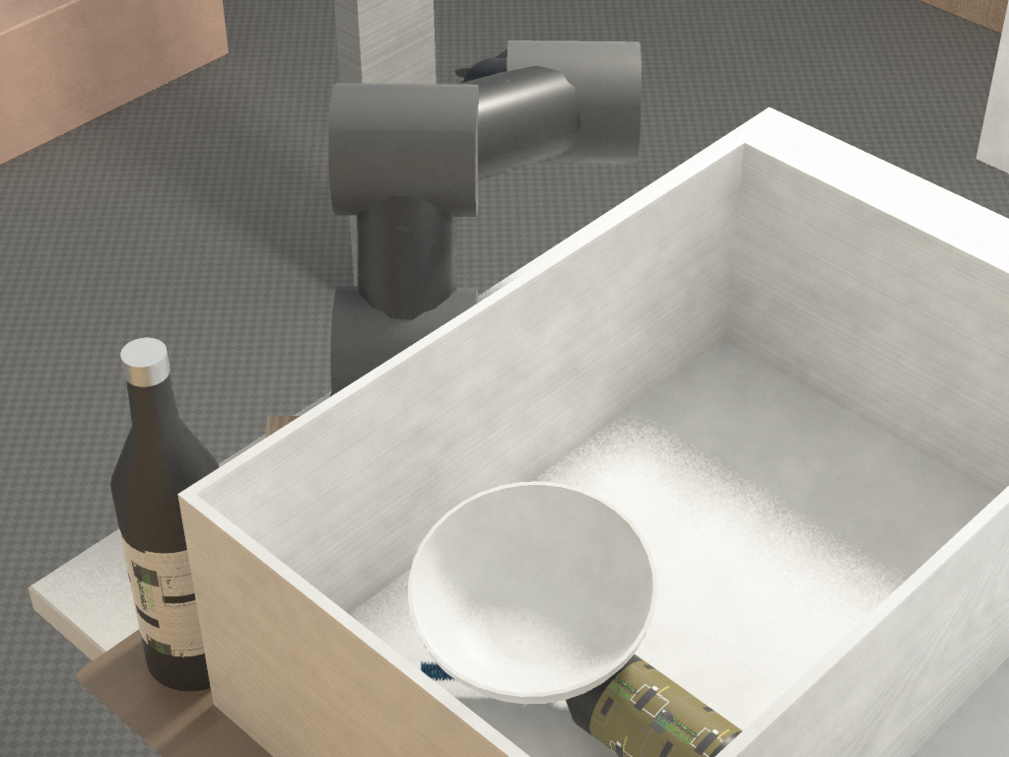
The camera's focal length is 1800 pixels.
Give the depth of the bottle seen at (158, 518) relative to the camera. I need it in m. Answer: 1.23
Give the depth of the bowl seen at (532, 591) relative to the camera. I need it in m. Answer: 1.33
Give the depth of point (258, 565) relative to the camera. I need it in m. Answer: 1.16
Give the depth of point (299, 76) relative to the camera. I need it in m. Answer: 3.50
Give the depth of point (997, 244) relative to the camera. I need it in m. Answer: 1.77
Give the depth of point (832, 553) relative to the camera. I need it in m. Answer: 1.45
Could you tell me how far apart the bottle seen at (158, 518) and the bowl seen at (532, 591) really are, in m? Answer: 0.28
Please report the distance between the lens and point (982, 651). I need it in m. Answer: 1.31
